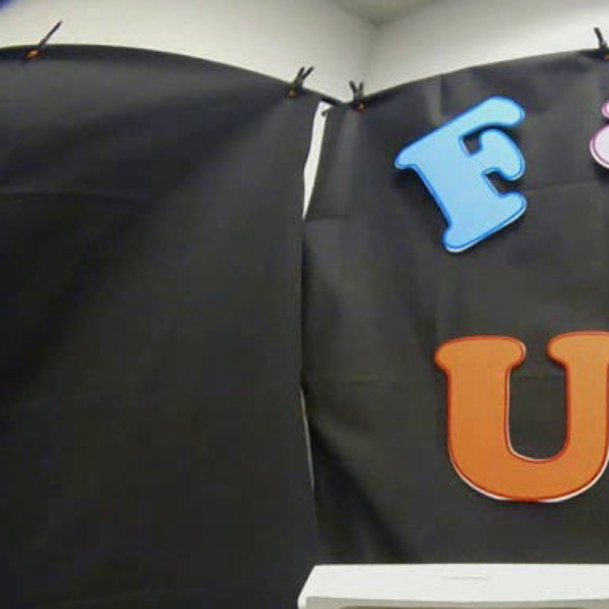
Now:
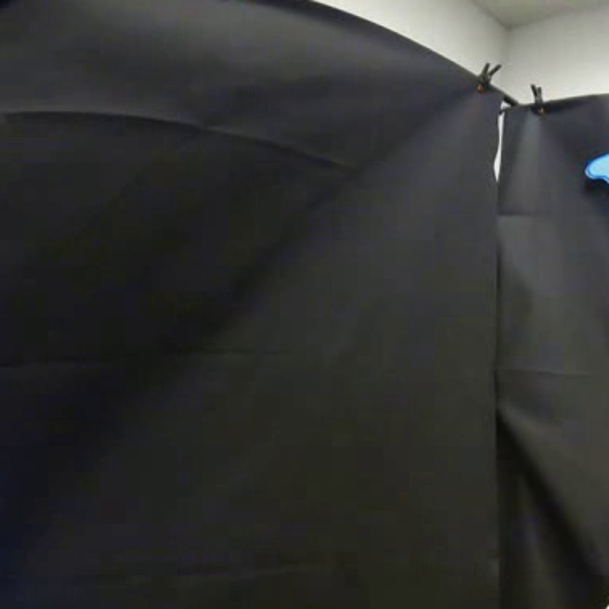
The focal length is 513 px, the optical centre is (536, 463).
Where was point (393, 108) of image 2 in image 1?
[191, 133]
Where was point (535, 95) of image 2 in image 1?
[355, 92]
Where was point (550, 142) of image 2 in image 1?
[366, 137]
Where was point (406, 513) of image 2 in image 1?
[221, 537]
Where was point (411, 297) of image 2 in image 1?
[206, 320]
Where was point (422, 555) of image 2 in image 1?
[245, 577]
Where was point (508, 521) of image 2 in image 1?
[340, 536]
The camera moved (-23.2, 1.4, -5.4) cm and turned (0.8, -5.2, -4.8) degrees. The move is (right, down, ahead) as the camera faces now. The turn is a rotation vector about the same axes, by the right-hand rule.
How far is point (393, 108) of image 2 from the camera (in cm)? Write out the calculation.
Match in image 1: (191, 133)
Lens distortion: too large to triangulate
Depth by eye: about 64.1 cm
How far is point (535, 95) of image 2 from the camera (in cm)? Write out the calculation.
Match in image 1: (355, 92)
Lens distortion: too large to triangulate
Depth by eye: about 86.4 cm
